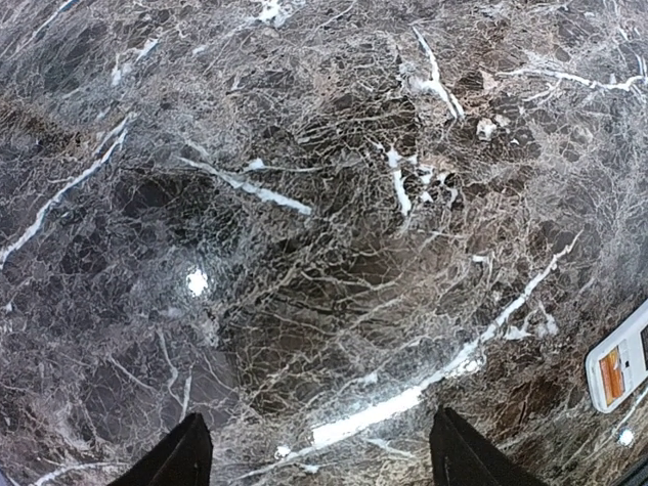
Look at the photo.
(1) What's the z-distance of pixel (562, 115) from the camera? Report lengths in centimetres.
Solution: 20.1 cm
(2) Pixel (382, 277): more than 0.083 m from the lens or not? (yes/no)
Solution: yes
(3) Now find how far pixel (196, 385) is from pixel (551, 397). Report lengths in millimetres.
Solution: 236 mm
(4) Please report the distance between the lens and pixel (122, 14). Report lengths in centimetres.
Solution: 19.9 cm
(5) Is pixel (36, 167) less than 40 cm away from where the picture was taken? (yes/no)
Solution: yes
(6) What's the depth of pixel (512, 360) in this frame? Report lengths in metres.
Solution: 0.194 m
